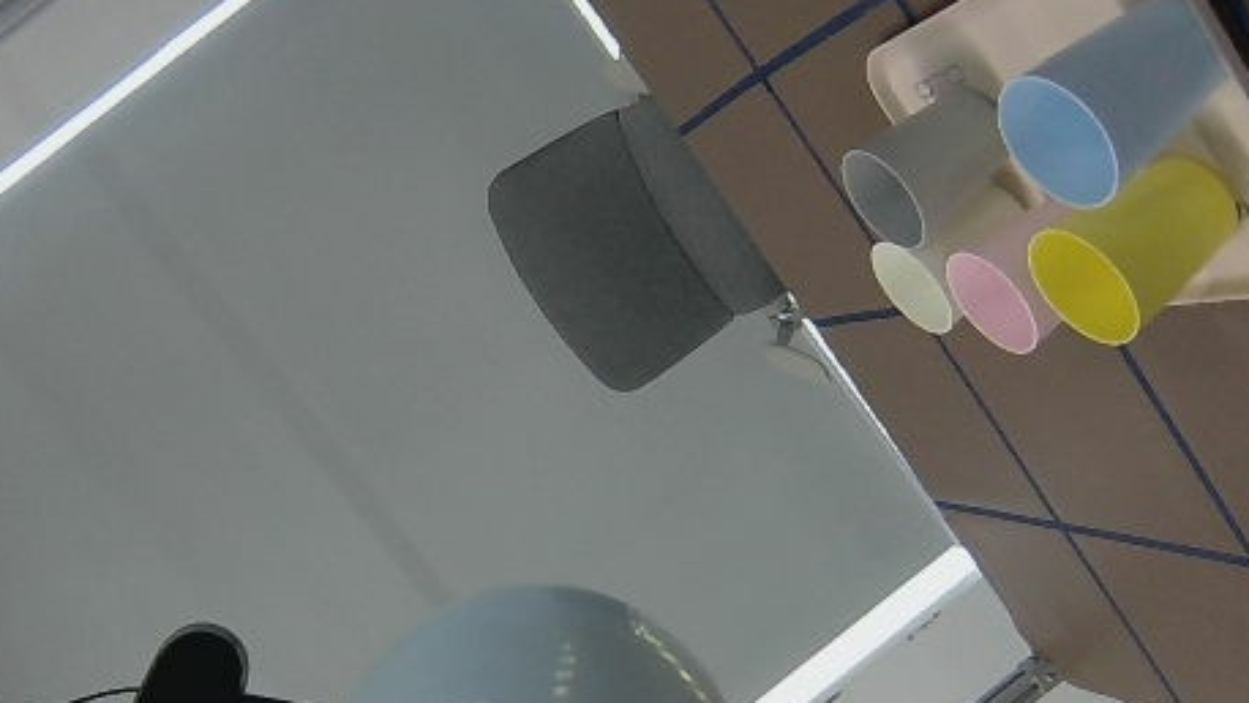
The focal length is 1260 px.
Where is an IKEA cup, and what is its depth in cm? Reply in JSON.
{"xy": [912, 178], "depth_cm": 77.4}
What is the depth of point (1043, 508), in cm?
112.5
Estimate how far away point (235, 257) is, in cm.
212.4
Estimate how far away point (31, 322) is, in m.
2.10
